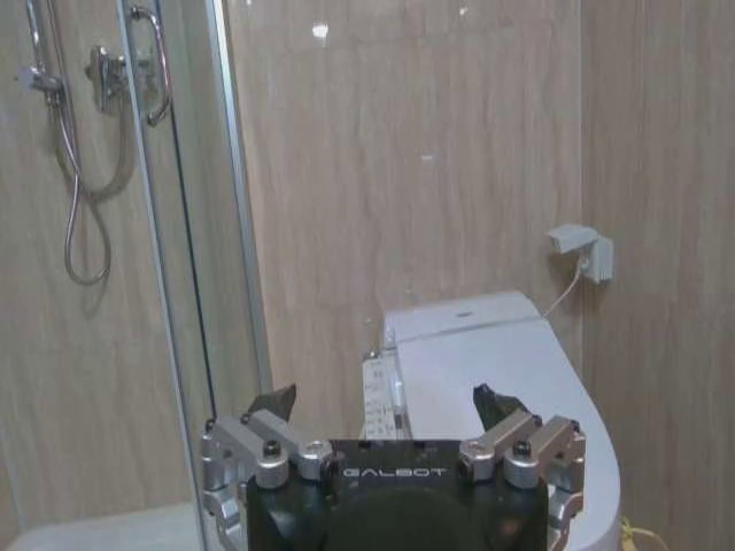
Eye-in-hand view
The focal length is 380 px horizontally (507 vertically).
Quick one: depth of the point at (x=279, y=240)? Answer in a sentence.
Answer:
The point at (x=279, y=240) sits about 1172 mm away.
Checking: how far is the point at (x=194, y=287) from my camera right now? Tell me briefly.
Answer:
Depth: 847 mm.
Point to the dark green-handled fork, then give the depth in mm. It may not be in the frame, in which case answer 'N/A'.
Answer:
N/A
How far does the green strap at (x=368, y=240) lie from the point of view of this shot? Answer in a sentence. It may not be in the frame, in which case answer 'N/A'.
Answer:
N/A
